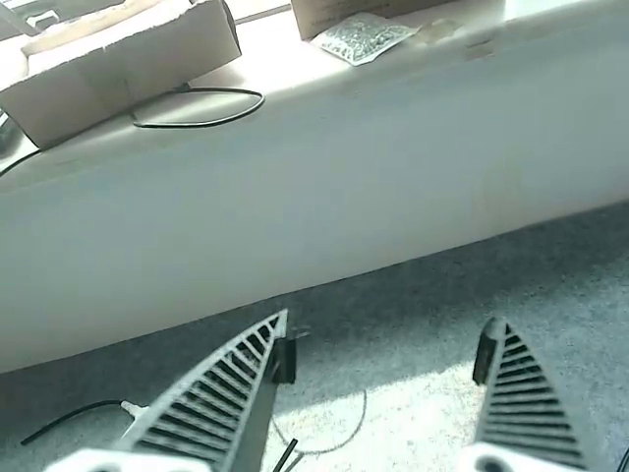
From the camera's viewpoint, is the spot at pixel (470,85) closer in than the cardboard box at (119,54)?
No
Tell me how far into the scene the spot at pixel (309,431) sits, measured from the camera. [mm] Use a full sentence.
From the lens, the spot at pixel (309,431) is about 410 millimeters away.
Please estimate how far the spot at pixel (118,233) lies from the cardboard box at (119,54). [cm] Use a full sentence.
The spot at pixel (118,233) and the cardboard box at (119,54) sit about 17.4 centimeters from each other.
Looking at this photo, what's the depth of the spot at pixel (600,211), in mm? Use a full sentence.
The distance from the camera to the spot at pixel (600,211) is 507 millimeters.
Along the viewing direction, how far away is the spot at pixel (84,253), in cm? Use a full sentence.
Looking through the camera, the spot at pixel (84,253) is about 44.1 centimeters away.
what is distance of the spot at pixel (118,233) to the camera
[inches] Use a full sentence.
From the lens, the spot at pixel (118,233) is about 16.9 inches away.
